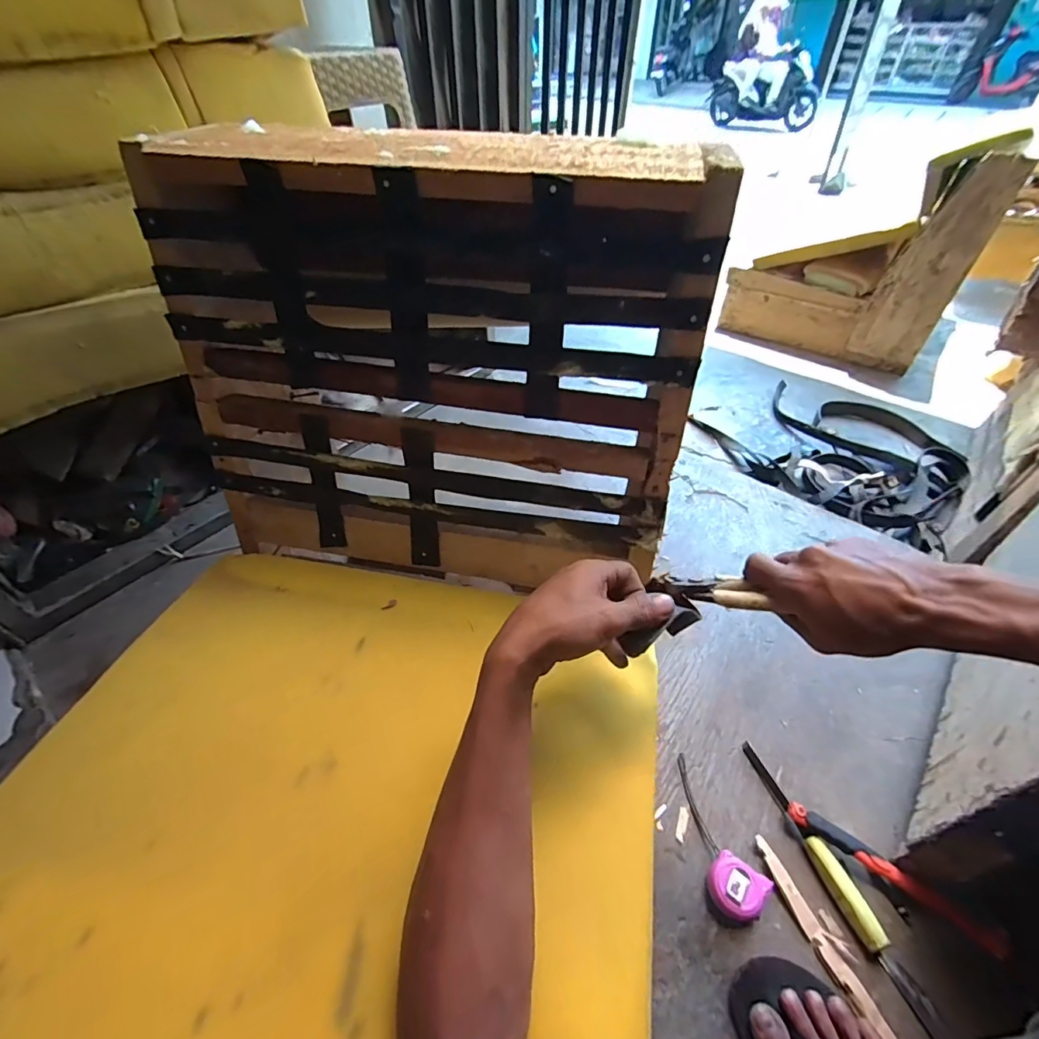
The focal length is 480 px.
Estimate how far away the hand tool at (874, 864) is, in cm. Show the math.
Opposite edges: (750, 763), (1010, 957)
Physical span parallel to the image plane: about 39.7 cm
Apparent span = sqrt((1010 - 750)^2 + (957 - 763)^2) = 324 px
Depth = focal length * physical span / apparent span = 480 * 39.7 / 324 = 58.8 cm
